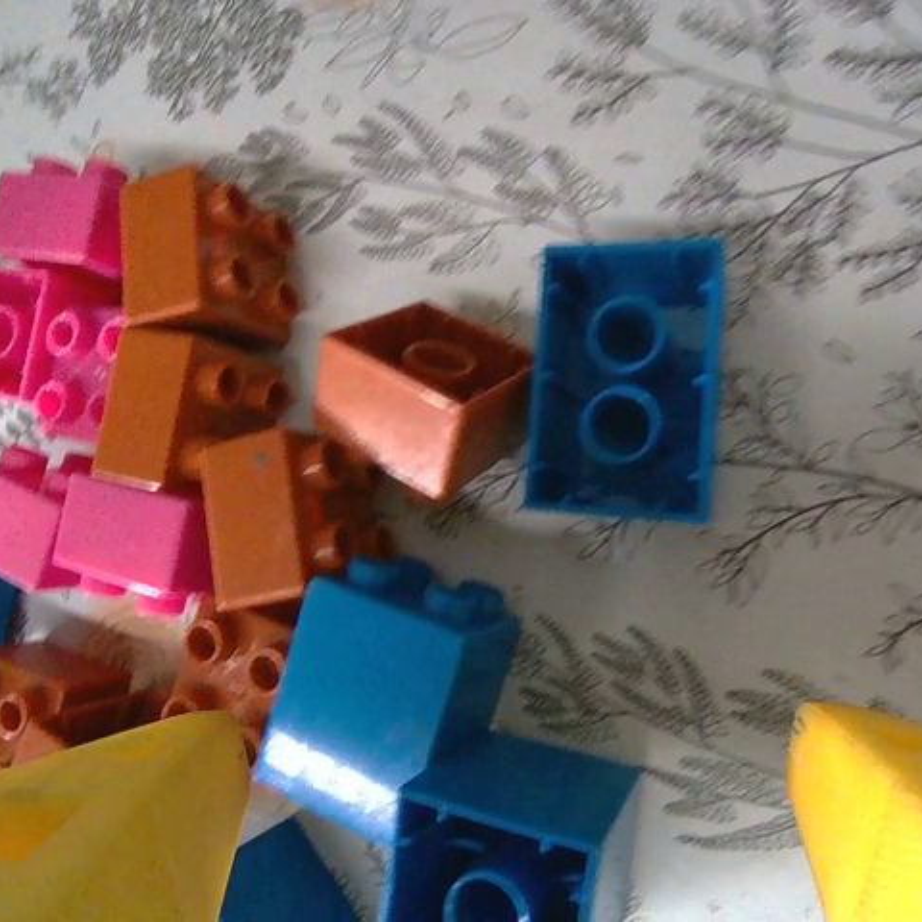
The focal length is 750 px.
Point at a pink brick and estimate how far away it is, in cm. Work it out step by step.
Pixel: (0, 527)
Endpoints: (7, 578), (22, 448)
Apparent size = sqrt((22 - 7)^2 + (578 - 448)^2) = 131 px
Actual size ≈ 2.9 cm
Distance from the camera = focal length * actual size / apparent size = 750 * 2.9 / 131 = 16.6 cm
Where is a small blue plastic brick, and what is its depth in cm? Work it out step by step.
Pixel: (632, 312)
Endpoints: (617, 517), (634, 245)
Apparent size = sqrt((634 - 617)^2 + (517 - 245)^2) = 273 px
Actual size ≈ 4.7 cm
Distance from the camera = focal length * actual size / apparent size = 750 * 4.7 / 273 = 12.9 cm
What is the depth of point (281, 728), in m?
0.13
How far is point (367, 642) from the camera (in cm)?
12.9
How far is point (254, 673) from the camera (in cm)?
14.6
